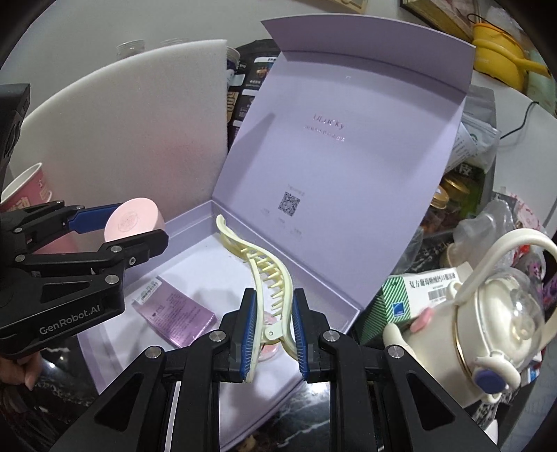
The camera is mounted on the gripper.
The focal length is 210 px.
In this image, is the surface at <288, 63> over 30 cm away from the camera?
no
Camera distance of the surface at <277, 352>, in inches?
Around 8 in.
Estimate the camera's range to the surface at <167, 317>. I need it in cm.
19 cm from the camera.
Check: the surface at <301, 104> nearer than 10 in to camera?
yes
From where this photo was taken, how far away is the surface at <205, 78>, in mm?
About 165 mm.
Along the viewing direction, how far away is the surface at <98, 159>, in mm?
The depth is 168 mm.
